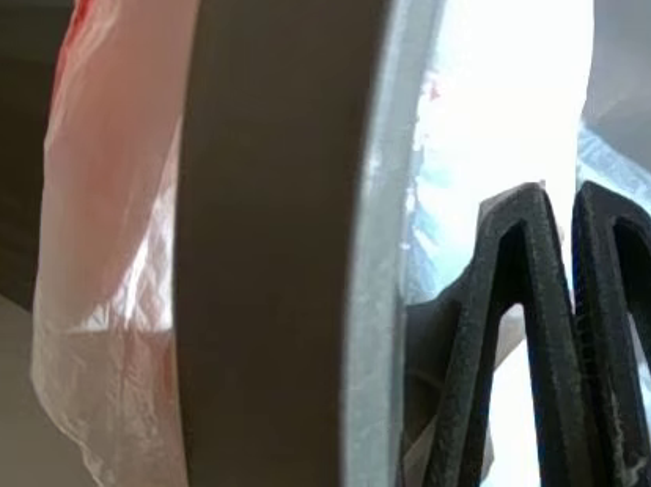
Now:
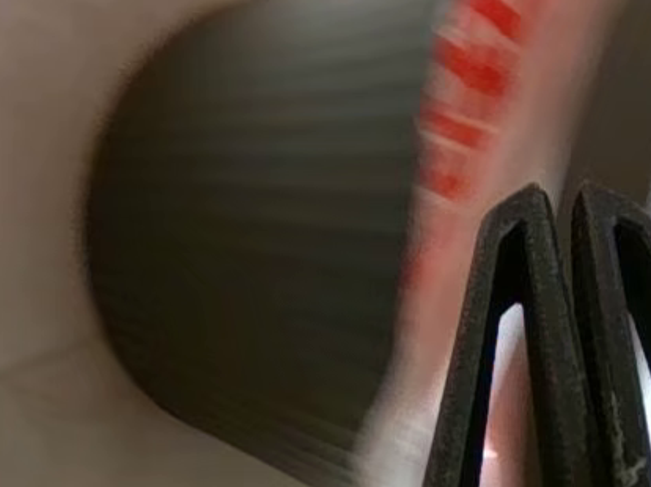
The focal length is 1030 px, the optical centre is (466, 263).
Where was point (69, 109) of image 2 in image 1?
out of view
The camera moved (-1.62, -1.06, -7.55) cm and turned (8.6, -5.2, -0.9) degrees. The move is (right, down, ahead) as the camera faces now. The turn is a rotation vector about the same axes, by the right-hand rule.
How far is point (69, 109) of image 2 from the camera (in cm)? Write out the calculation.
In image 1: out of view, so can't triangulate
Estimated depth ~ 38.8 cm
